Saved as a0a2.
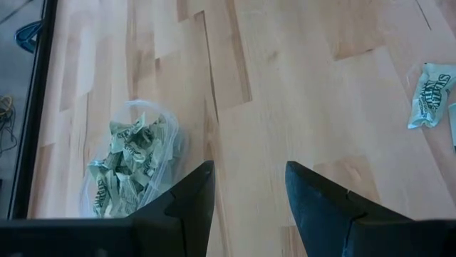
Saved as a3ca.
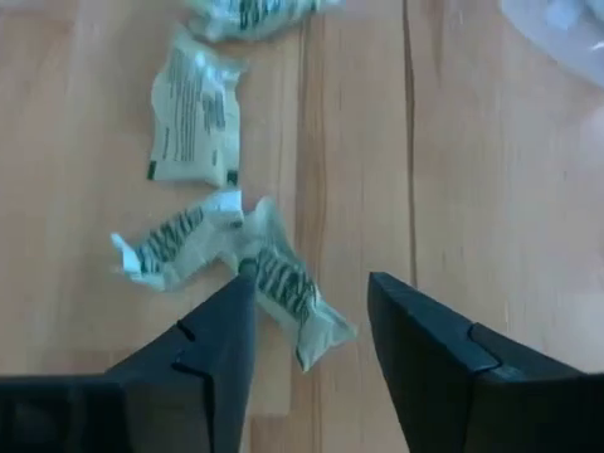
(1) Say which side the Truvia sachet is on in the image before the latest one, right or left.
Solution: right
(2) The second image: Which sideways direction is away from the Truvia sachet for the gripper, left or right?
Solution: right
